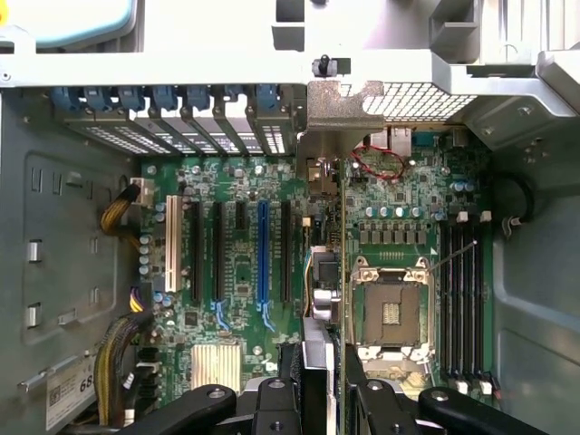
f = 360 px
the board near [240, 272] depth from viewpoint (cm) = 33
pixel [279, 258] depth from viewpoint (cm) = 33
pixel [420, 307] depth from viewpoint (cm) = 32
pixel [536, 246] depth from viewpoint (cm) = 27
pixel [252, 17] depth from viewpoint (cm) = 35
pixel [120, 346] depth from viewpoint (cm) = 25
